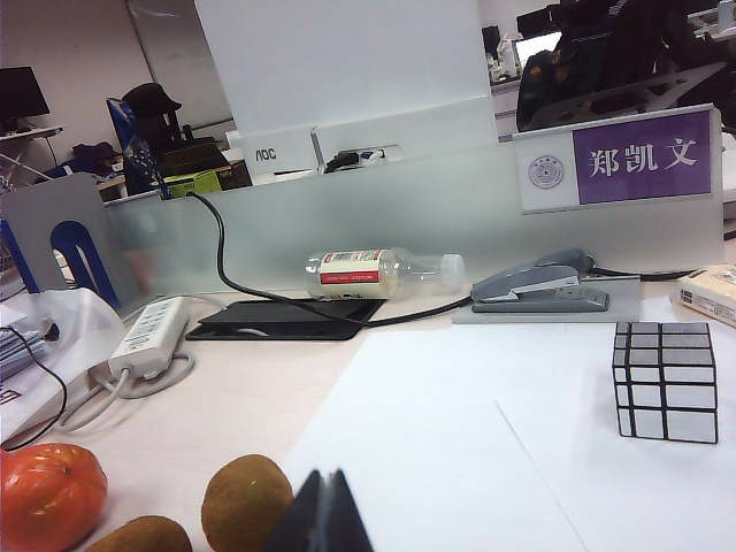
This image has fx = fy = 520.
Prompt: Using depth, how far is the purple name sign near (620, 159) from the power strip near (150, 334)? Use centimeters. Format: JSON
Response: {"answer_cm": 57.0}

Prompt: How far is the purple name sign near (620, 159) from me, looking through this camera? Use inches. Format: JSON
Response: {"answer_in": 20.9}

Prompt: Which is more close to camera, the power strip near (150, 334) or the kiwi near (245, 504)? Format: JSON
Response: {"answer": "kiwi"}

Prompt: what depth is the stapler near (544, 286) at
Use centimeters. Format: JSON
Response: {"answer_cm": 53.3}

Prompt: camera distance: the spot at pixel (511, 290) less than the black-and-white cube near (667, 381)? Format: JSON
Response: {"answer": false}

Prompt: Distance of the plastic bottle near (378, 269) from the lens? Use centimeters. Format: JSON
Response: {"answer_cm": 64.2}

